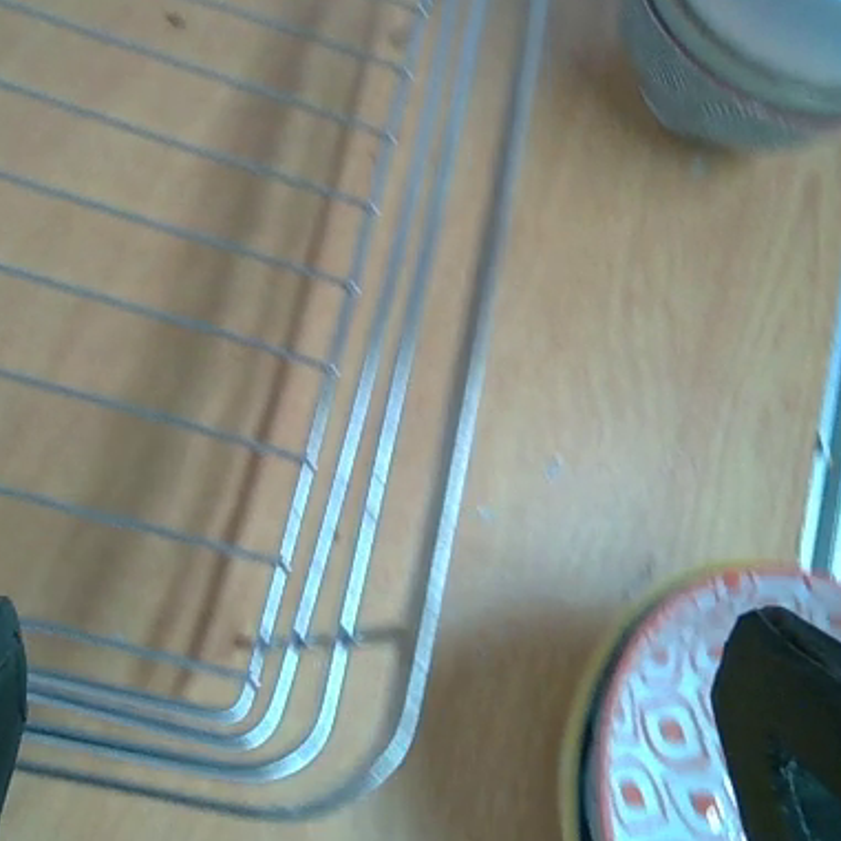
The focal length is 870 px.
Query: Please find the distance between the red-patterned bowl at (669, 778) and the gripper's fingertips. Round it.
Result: 7 inches, roughly.
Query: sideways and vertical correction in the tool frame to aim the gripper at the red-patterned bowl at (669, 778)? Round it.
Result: Go 3 inches right and 5 inches down.
